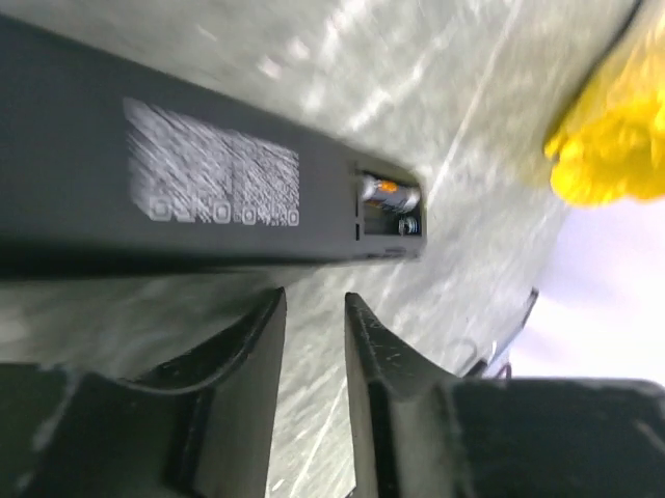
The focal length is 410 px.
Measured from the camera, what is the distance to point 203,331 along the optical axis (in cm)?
13.1

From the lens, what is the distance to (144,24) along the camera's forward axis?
0.079 m

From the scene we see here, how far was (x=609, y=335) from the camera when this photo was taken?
2.008 feet

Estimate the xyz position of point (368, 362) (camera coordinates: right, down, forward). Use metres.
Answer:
(0.008, 0.023, 0.083)

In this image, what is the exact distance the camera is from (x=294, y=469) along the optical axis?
245mm

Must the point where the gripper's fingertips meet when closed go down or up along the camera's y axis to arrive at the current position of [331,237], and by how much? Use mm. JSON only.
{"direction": "up", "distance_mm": 22}

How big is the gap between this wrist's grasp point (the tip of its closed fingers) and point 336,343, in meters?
0.065

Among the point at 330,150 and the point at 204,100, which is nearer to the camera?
the point at 204,100

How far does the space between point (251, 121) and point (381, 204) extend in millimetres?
71

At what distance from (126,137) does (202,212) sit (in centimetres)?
2.1

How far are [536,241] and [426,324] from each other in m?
0.249

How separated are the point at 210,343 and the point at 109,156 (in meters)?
0.046

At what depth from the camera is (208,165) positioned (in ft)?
0.293

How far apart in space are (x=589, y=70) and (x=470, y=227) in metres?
0.169

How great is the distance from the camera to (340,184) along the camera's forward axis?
131mm

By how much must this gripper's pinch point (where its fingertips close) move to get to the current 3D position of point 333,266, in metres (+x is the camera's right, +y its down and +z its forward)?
(0.007, -0.012, 0.021)

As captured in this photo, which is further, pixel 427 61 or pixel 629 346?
pixel 629 346

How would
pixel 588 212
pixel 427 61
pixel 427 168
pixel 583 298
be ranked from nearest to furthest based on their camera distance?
1. pixel 427 61
2. pixel 427 168
3. pixel 588 212
4. pixel 583 298

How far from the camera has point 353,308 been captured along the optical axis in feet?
0.397

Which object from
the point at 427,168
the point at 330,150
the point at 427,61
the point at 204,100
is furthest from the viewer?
the point at 427,168

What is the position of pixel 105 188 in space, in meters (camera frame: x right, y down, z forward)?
(-0.040, -0.011, 0.072)

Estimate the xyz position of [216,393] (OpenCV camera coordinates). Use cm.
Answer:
(-1.7, 2.1, 6.1)

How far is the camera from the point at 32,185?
0.208ft

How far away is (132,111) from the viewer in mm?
75

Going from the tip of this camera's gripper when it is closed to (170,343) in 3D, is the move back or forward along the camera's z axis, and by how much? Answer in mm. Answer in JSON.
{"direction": "back", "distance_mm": 26}

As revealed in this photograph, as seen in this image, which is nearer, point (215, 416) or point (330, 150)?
point (215, 416)

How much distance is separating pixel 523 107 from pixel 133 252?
24.6 centimetres
